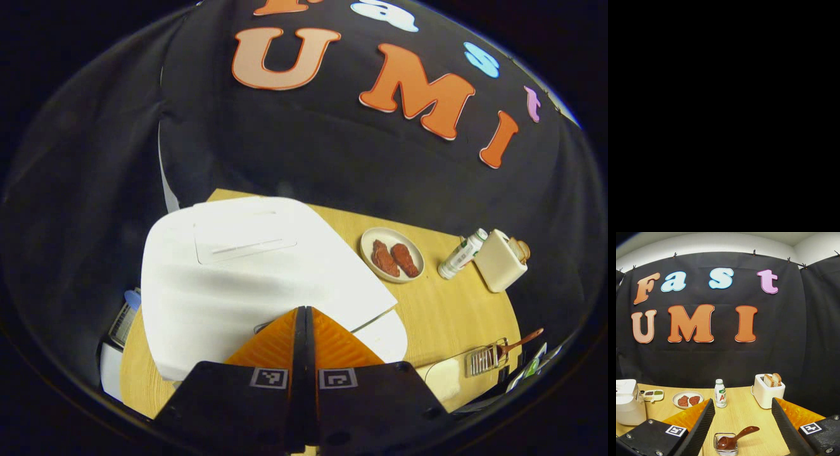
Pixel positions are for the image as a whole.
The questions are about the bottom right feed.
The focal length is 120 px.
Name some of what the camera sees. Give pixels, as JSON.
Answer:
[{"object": "wooden spoon", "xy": [732, 441]}]

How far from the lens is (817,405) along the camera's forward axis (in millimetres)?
617

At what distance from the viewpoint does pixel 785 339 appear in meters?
0.891

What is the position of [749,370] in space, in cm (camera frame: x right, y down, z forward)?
(17.0, 24.8, 92.7)

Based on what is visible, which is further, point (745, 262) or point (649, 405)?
point (745, 262)

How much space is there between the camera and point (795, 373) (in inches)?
36.06

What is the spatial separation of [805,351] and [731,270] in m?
1.025

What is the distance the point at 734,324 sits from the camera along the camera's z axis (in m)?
0.872

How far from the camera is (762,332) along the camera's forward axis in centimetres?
89.3

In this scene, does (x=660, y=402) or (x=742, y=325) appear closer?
(x=660, y=402)

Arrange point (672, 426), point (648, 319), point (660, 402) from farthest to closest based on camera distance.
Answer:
point (648, 319), point (660, 402), point (672, 426)

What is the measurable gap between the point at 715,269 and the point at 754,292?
15.67 inches

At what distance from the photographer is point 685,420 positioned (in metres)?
0.086

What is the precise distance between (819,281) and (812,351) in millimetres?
715

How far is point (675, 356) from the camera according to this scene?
0.857 m

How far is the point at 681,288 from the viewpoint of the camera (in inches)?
31.09

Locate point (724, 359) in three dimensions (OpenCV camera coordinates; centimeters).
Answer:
(-2.7, 13.6, 90.1)

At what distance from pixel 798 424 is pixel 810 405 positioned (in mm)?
1018
